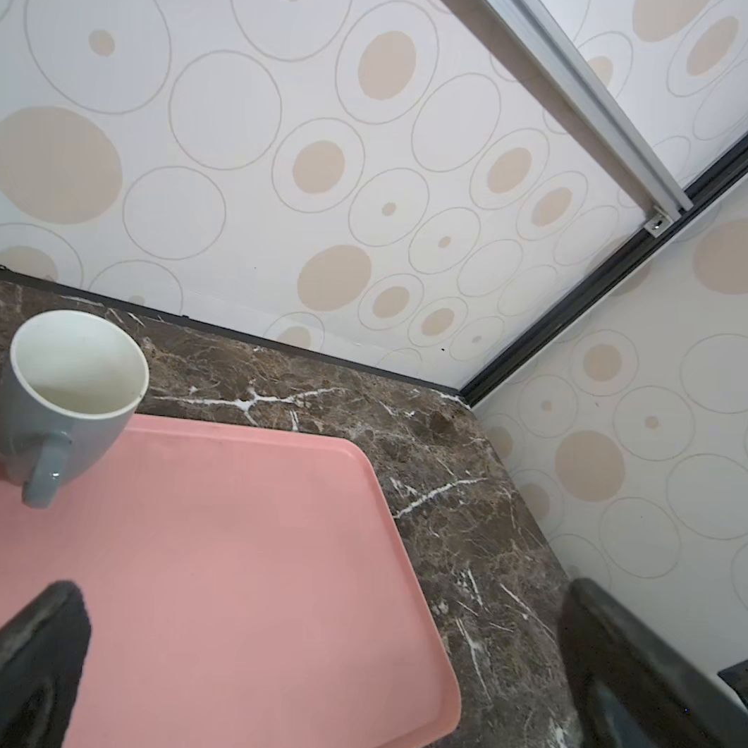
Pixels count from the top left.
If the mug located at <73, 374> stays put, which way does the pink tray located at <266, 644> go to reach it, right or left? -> left
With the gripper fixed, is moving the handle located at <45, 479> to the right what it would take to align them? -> yes
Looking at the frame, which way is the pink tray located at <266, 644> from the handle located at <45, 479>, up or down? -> down
